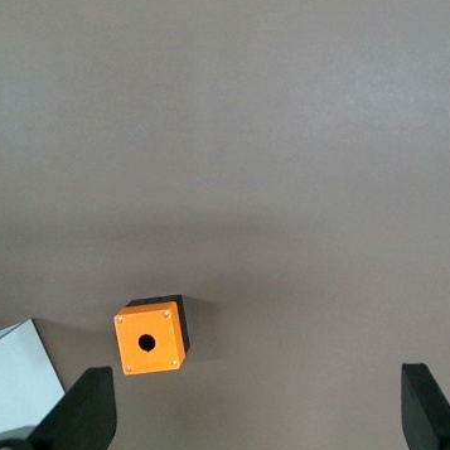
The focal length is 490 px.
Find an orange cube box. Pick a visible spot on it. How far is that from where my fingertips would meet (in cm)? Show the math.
Where the fingertips would meet: pixel (258, 372), depth ~ 16.4 cm
Orange cube box: pixel (151, 325), depth ~ 59.6 cm
Ahead = object depth - fingertip depth = 59.6 - 16.4 = 43.2 cm
Right of the fingertips ~ -15.9 cm
Down from the fingertips ~ 10.1 cm
Total distance = sqrt(ahead**2 + right**2 + down**2) = sqrt(43.2**2 + (-15.9)**2 + 10.1**2) = 47.1 cm
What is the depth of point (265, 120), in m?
0.63
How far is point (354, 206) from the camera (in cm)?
63.9
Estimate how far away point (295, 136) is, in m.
0.63
